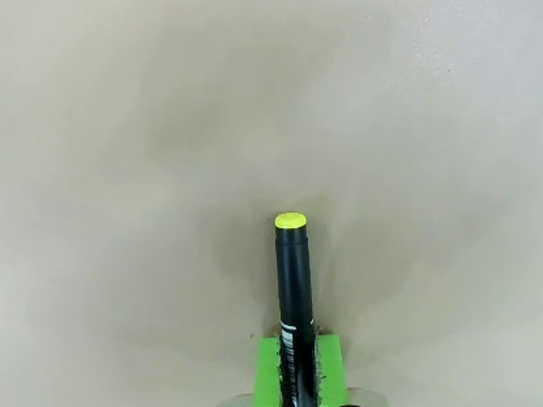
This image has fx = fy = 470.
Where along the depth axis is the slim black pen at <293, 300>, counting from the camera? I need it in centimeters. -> 14 centimeters
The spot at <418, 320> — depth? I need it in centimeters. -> 15 centimeters
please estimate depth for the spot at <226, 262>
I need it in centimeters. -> 15 centimeters
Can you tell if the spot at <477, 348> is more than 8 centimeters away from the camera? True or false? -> true
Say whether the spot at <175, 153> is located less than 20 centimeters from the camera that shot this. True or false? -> true
